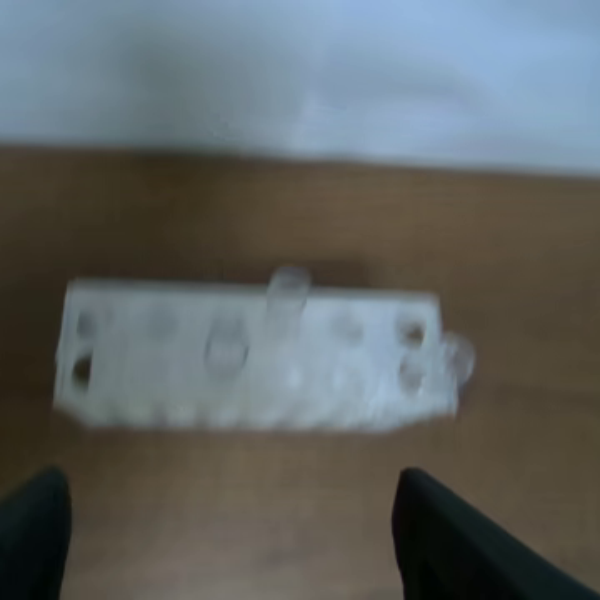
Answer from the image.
For the fingertips to be even with the rack at (249, 357), the arm must advance 5 in.
